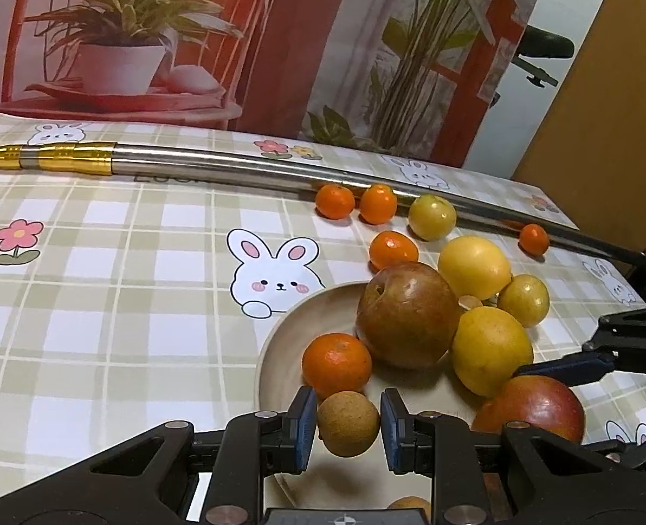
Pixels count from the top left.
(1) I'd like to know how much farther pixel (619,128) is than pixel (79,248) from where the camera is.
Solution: about 28.7 cm
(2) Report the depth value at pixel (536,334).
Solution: about 30.9 cm
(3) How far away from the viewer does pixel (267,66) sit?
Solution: about 58.2 cm
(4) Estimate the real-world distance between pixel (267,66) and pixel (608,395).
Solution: about 62.6 cm
